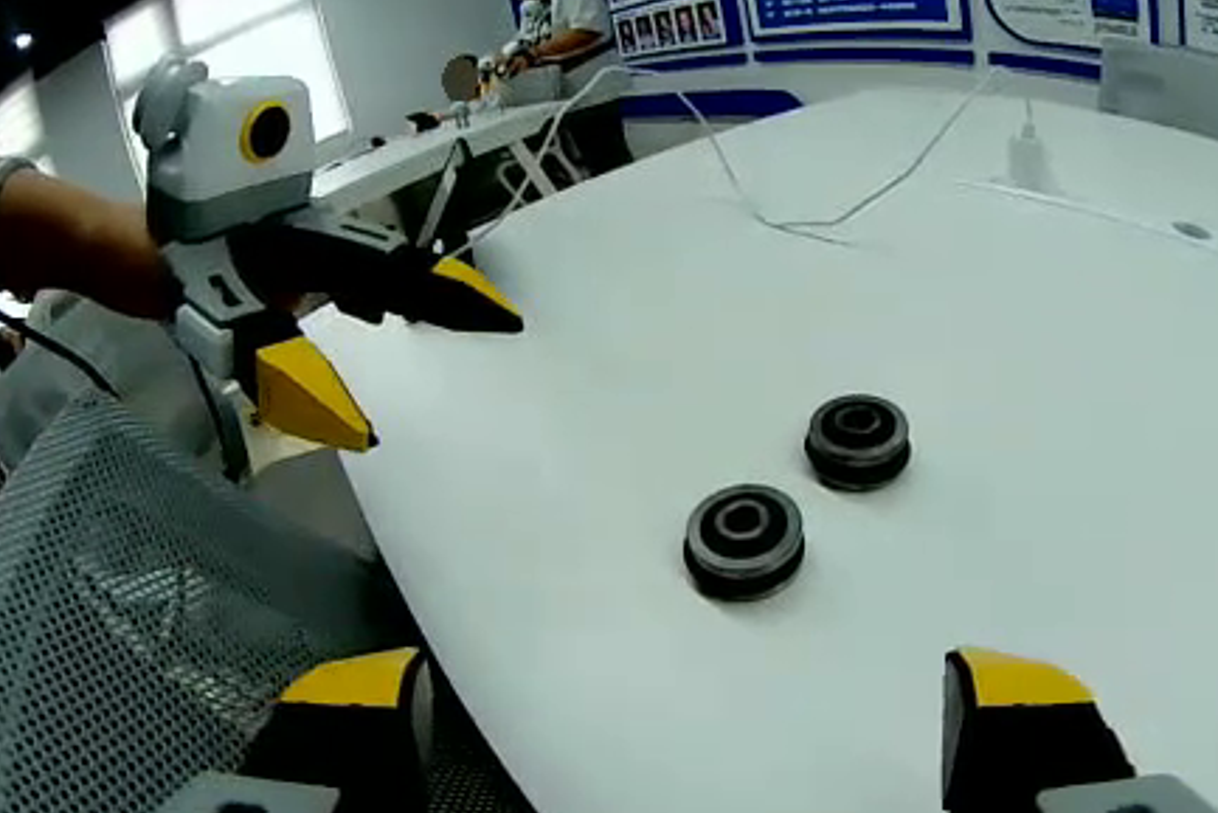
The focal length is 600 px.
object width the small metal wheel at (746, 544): 4.1 centimetres
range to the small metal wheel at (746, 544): 19.9 centimetres
